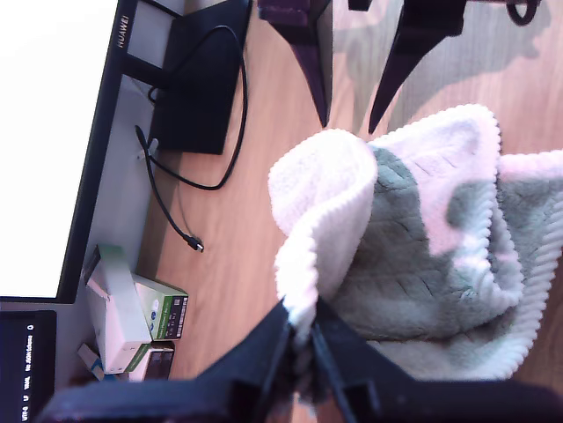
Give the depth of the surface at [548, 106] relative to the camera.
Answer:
219 mm.
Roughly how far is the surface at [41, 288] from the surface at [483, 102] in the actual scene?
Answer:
398 mm.
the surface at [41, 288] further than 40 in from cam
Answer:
No.
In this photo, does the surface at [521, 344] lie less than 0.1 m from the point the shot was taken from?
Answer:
No.
